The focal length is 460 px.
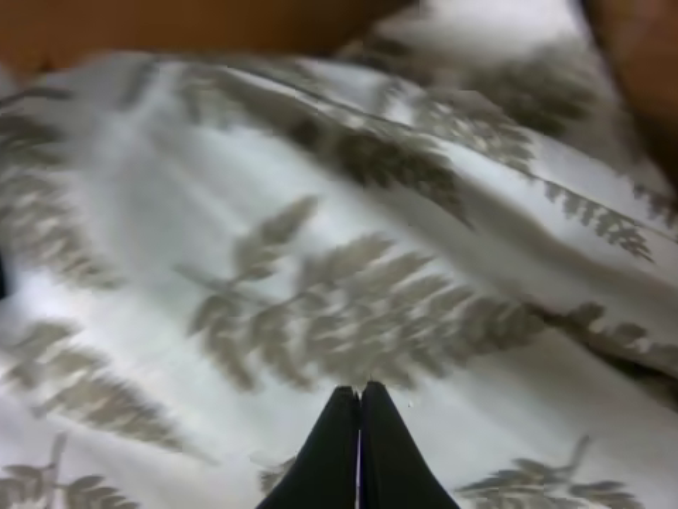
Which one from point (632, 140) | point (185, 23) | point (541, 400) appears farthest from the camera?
point (185, 23)

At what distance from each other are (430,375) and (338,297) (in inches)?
1.49

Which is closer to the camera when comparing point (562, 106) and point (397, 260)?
point (397, 260)

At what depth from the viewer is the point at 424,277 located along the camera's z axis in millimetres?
148

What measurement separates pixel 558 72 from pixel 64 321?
214 mm

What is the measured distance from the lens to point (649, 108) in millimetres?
176

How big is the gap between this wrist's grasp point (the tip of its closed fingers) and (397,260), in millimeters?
64

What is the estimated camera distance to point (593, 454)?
0.139 metres

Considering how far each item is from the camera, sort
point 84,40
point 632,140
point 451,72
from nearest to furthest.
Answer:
point 632,140
point 451,72
point 84,40

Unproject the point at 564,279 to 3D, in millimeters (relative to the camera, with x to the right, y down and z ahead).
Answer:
(77, 8, 152)

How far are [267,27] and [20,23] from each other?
43.6 cm

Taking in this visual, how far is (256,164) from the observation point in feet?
0.497

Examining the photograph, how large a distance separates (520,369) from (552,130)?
0.360ft

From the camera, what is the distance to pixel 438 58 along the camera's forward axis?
232mm

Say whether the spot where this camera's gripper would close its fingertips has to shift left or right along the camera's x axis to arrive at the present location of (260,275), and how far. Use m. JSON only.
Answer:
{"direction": "left", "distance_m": 0.029}

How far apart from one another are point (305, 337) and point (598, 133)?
146mm

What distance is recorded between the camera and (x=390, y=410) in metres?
0.080

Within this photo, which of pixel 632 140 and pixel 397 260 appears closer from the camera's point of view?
pixel 397 260

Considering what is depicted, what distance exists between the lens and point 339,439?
71 mm

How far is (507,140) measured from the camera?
163mm

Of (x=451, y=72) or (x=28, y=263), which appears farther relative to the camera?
(x=451, y=72)

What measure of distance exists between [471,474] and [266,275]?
0.090 m

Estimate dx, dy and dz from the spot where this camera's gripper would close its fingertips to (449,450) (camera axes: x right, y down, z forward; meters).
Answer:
(0.031, 0.027, 0.047)

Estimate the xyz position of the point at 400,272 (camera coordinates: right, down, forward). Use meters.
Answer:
(0.020, 0.006, 0.148)

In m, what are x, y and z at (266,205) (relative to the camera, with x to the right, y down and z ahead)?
(-0.023, -0.016, 0.150)

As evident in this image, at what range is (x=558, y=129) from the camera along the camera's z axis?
193 mm

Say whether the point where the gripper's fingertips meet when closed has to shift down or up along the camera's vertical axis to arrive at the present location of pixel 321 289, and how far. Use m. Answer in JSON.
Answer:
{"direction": "up", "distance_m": 0.023}
